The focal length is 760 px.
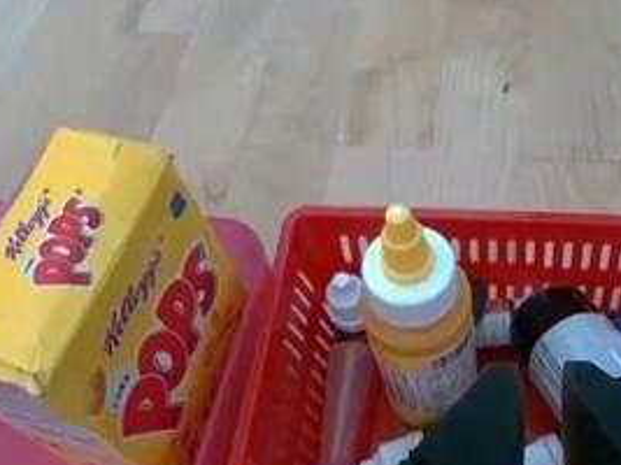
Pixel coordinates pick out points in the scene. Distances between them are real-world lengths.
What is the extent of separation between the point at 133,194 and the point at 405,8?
25.6 centimetres

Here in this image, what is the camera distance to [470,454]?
7.3 centimetres

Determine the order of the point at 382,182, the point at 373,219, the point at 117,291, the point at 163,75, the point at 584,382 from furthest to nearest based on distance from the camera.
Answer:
the point at 163,75 > the point at 382,182 > the point at 373,219 > the point at 117,291 > the point at 584,382

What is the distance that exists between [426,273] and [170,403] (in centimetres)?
8.6

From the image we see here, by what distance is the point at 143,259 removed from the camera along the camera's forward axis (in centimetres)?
21.5

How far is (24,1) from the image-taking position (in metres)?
0.482

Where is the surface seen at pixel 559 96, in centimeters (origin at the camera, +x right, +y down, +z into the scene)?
(12.4, -6.9, 36.3)

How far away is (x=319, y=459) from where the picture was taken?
27.2 centimetres

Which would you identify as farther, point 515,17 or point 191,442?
point 515,17

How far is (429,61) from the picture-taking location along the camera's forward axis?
39.4 centimetres

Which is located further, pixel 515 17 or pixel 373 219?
pixel 515 17

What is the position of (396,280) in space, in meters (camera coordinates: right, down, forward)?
(0.024, 0.013, 0.207)

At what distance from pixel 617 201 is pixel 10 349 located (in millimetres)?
247

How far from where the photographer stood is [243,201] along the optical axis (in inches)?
14.36

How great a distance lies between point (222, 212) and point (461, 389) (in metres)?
0.157

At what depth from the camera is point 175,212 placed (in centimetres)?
22.5

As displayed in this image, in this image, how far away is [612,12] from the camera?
38.8cm

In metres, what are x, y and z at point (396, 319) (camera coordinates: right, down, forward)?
(0.025, 0.025, 0.212)

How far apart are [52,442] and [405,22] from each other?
0.280 m

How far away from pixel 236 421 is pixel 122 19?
290mm

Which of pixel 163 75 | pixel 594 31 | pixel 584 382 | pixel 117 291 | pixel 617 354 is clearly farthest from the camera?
pixel 163 75

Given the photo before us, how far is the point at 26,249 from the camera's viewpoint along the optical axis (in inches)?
8.04

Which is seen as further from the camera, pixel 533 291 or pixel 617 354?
pixel 533 291
